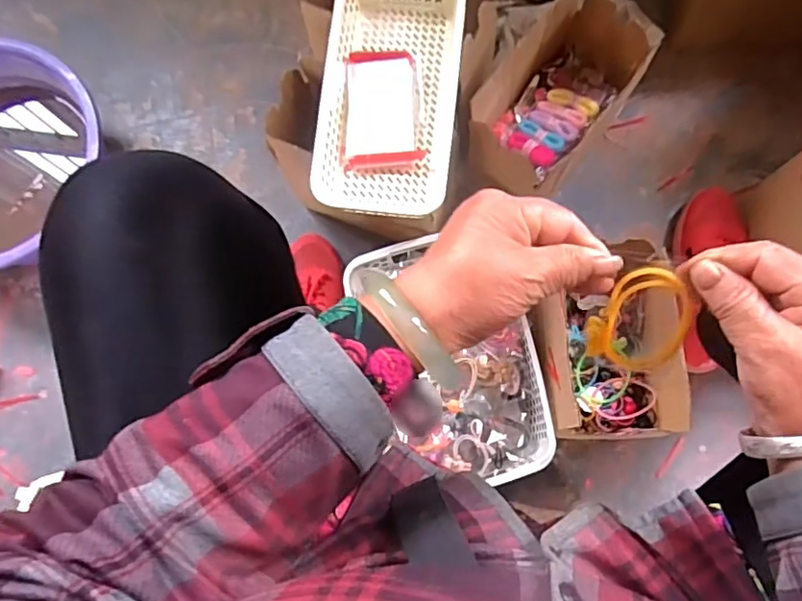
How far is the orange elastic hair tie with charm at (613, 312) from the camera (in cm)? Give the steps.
Opposite edges: (588, 319), (693, 319)
Physical size ≈ 6.1 cm
Apparent size = 693 - 588 = 105 px
Focal length ≈ 600 px
Distance from the camera = focal length × physical size / apparent size = 600 × 6.1 / 105 = 34.9 cm
